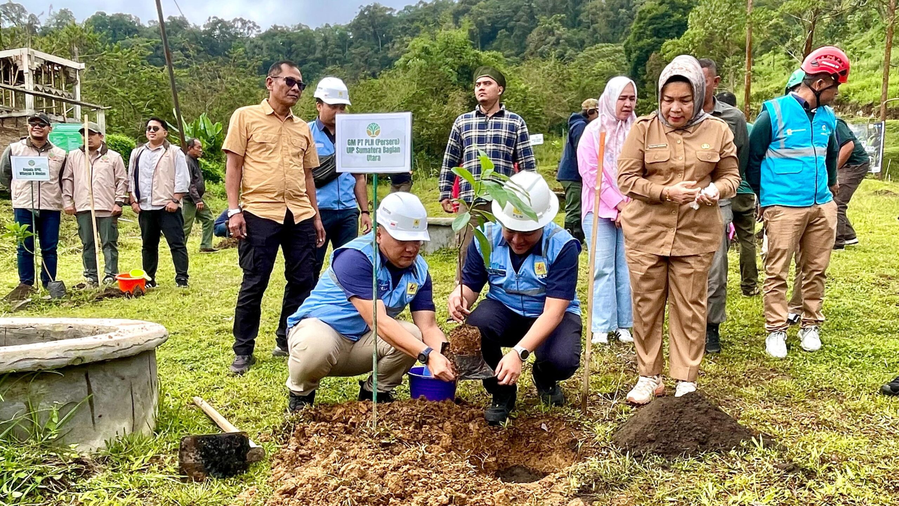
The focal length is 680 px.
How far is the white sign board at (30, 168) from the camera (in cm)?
611.7
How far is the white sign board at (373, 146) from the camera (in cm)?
270.1
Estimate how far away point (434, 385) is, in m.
3.082
